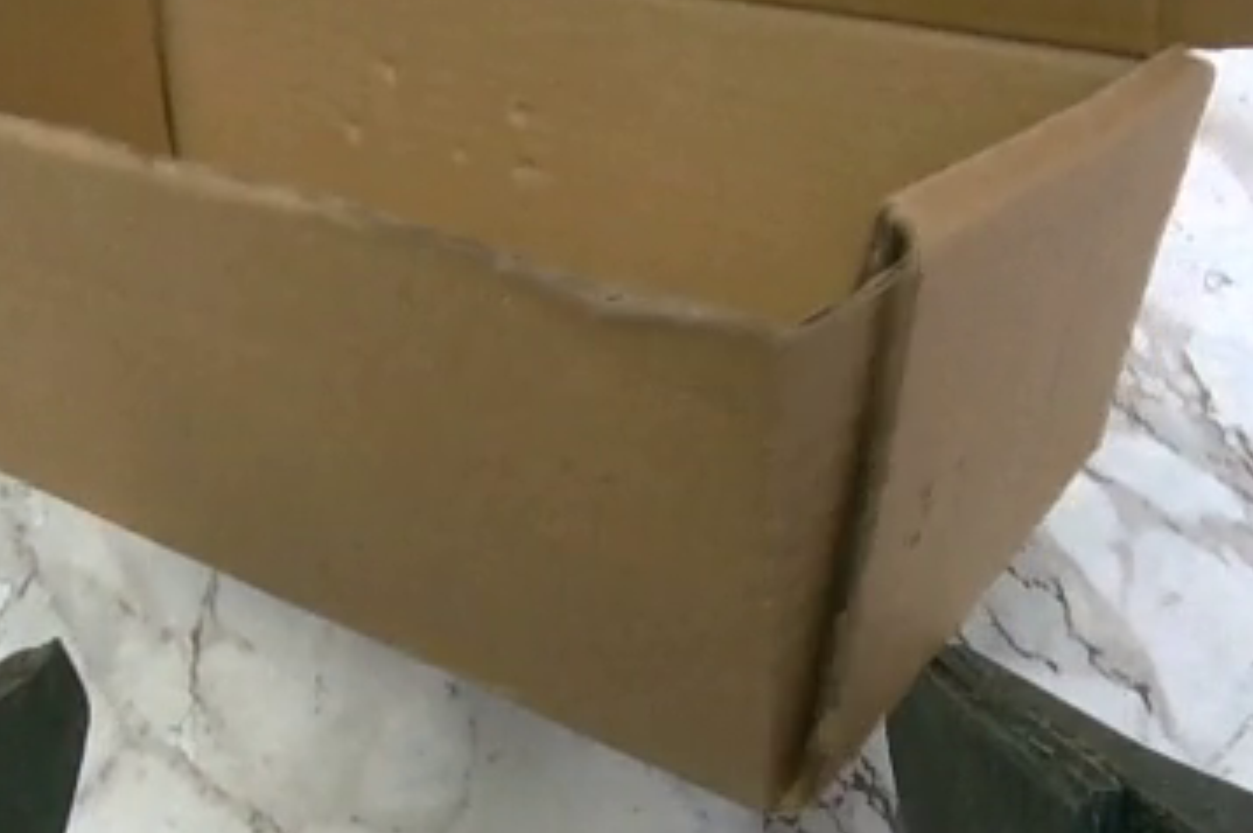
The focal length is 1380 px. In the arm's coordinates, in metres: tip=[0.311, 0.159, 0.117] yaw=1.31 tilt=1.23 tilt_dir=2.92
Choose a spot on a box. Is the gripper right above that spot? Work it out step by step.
Box: pixel (575, 232)
Spot straight below the gripper: (482, 672)
Error right in the picture ≈ 0.009 m
Error up in the picture ≈ 0.076 m
Picture right, in the arm's axes = (cos(yaw), sin(yaw)) = (cos(1.31), sin(1.31)) = (0.258, 0.966)
Picture up, in the arm's axes = (-sin(yaw), cos(yaw)) = (-0.966, 0.258)
Move = error right × picture right + error up × picture up = 0.009 × (0.258, 0.966) + 0.076 × (-0.966, 0.258) = (-0.071, 0.028) m
Target = tip + move = (0.311, 0.159) + (-0.071, 0.028) = (0.240, 0.187) m
Distance to move = √((-0.071)² + 0.028²) = 0.076 m
Lined up (within 0.02 m)? 0.076 ≥ 0.02, so no
